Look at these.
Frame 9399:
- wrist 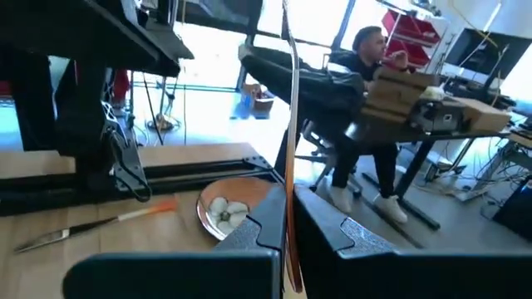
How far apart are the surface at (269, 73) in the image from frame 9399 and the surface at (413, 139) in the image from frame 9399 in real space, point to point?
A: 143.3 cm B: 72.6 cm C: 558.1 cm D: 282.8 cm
B
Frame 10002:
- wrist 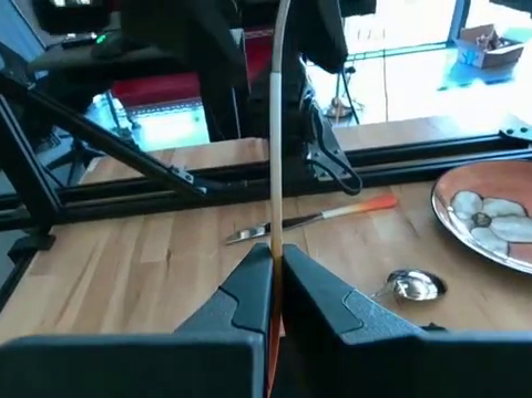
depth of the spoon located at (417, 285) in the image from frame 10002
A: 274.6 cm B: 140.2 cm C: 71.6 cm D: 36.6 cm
D
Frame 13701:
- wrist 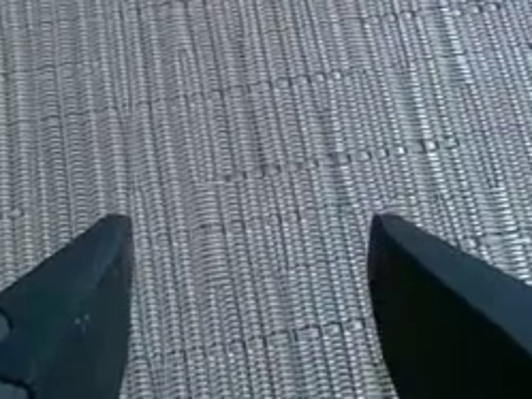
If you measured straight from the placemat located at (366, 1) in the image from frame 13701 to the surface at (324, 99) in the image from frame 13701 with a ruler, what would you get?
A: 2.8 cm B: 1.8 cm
A
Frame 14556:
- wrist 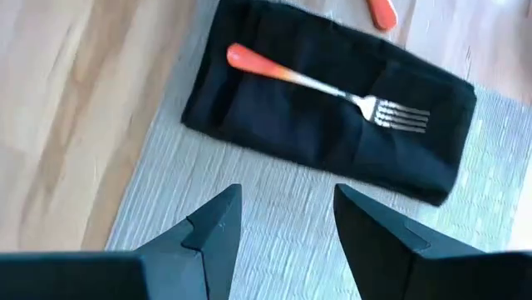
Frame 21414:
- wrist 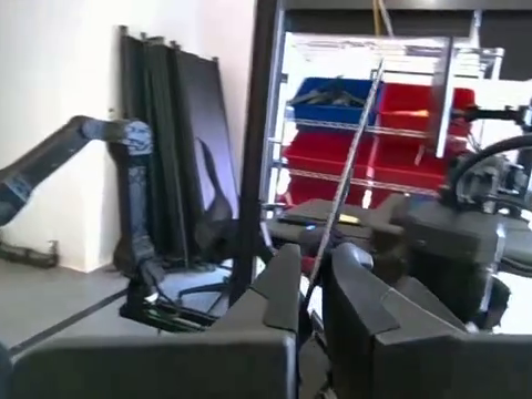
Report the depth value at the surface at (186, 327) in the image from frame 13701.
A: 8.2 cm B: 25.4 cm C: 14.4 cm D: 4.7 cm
C
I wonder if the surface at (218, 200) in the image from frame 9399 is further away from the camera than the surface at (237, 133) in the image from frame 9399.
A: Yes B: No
B
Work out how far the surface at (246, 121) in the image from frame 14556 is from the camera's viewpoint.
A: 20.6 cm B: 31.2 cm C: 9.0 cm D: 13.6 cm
A
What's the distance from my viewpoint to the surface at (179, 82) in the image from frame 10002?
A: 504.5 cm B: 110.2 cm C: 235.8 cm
C
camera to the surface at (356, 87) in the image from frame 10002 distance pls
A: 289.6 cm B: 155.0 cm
A
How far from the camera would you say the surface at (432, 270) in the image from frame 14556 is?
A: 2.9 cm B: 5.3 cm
B
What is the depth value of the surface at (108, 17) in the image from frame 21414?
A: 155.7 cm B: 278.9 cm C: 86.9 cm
B
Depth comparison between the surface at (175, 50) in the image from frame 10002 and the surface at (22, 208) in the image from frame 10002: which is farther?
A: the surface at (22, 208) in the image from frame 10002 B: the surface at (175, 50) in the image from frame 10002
A
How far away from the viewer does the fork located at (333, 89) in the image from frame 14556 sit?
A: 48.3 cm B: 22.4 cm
B
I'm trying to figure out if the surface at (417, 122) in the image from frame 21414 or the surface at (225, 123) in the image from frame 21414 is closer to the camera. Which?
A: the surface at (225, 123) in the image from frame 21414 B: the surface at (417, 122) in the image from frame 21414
B
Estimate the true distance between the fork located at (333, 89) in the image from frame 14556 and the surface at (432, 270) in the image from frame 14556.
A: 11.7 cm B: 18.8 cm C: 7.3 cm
B
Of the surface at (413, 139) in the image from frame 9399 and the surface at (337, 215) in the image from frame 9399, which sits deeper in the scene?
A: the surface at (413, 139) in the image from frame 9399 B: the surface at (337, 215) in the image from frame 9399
A
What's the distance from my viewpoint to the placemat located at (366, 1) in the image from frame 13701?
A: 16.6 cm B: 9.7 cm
A
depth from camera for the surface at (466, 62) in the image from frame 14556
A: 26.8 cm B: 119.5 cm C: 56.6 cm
A
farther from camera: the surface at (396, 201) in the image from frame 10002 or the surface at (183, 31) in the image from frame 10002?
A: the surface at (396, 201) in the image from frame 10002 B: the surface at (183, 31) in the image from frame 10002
A
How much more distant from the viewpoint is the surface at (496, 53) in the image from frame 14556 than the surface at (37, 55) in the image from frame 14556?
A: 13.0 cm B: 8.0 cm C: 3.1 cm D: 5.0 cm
B
